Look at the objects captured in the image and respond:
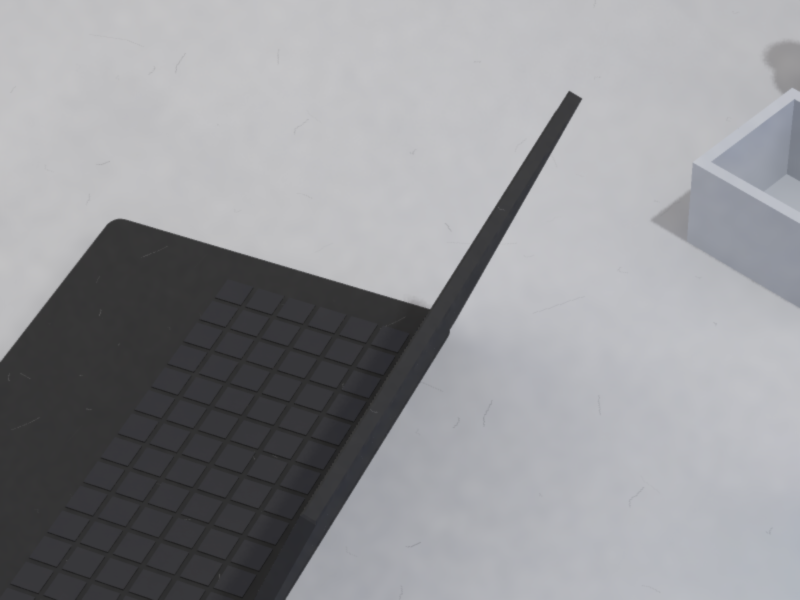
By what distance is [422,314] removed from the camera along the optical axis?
1568mm

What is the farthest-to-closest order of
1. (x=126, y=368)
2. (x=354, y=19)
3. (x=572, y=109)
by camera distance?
1. (x=354, y=19)
2. (x=126, y=368)
3. (x=572, y=109)

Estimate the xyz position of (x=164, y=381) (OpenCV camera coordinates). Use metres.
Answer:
(-0.127, 0.044, 1.532)

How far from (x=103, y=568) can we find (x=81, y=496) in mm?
52

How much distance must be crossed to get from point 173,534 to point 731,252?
1.207ft

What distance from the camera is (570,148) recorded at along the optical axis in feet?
5.537

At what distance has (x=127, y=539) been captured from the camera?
1.449m

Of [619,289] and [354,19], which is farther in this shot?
[354,19]

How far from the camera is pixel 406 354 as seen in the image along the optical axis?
1291mm

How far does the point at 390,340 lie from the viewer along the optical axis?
155.2 cm

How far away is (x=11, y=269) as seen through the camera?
5.307ft

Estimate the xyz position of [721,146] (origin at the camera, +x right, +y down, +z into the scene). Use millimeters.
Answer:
(180, -86, 1595)

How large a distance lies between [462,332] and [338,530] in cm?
16.0

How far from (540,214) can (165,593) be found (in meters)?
0.356

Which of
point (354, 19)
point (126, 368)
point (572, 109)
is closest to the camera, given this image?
point (572, 109)

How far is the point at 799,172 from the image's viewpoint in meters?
1.655

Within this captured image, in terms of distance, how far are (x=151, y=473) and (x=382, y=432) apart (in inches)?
5.42

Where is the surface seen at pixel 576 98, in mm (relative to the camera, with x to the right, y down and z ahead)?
(88, -101, 1424)

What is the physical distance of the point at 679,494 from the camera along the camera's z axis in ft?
4.868

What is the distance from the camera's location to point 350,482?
1.378m

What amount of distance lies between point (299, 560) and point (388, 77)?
0.512 m

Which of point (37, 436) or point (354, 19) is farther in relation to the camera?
point (354, 19)
